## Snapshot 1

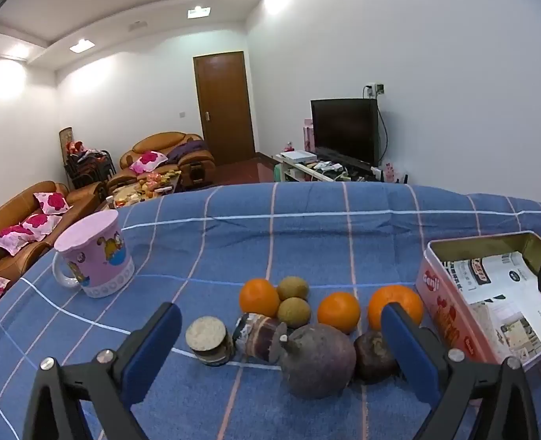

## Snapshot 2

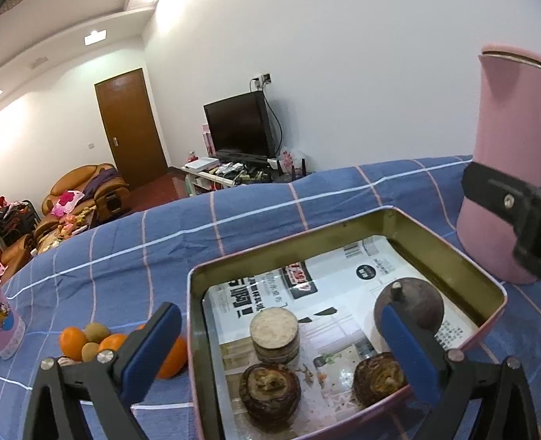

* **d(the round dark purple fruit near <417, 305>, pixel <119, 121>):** 4443 millimetres.
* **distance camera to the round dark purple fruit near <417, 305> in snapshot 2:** 116 millimetres.
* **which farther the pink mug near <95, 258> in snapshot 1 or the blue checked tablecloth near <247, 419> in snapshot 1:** The pink mug.
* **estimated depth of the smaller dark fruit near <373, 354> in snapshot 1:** 130 millimetres.
